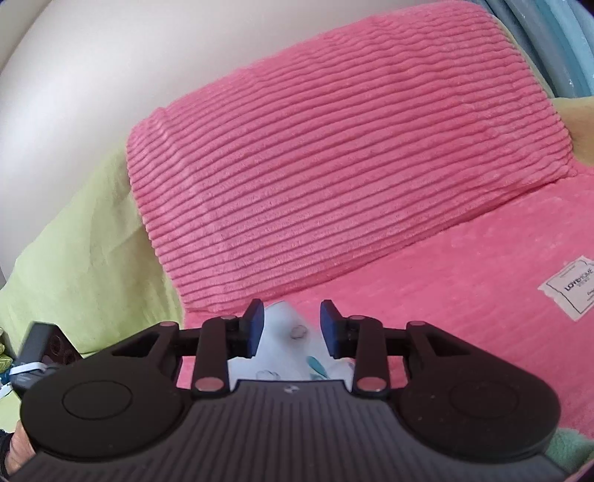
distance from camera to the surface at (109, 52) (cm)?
Maybe 54.5 centimeters.
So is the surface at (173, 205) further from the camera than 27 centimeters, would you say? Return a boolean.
True
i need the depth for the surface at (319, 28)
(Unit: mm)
Around 543 millimeters.
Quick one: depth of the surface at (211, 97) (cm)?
Approximately 43.8 centimeters.
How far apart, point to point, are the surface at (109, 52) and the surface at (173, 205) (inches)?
Best guess: 23.8 inches.
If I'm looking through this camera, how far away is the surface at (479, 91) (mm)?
349 millimeters or so.
